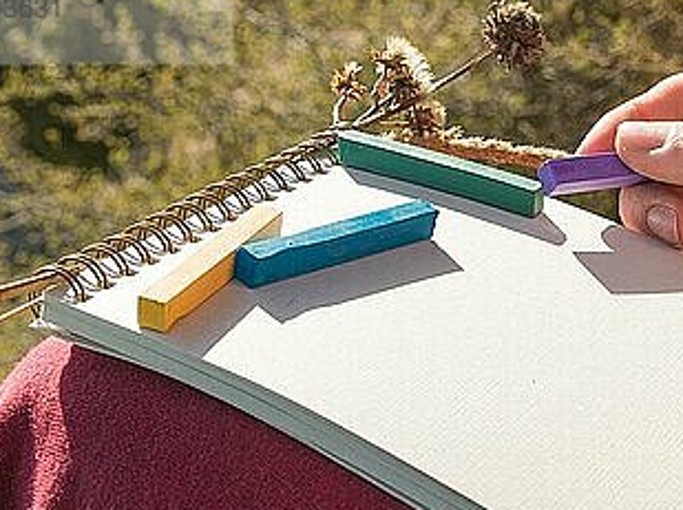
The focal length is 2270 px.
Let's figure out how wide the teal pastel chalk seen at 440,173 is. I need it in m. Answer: 0.009 m
